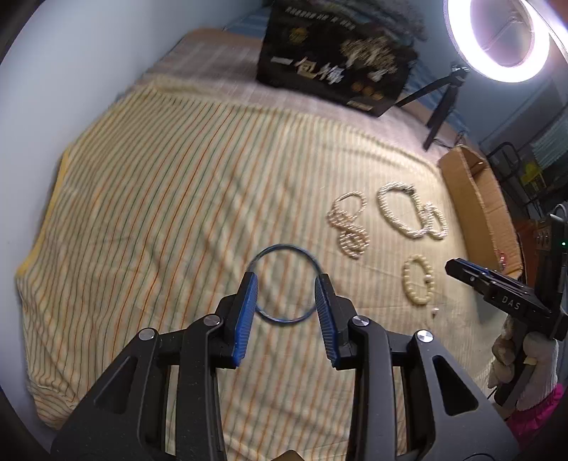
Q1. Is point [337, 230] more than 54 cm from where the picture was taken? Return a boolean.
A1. false

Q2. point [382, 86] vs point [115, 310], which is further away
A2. point [382, 86]

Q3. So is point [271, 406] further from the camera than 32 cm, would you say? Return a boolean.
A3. false

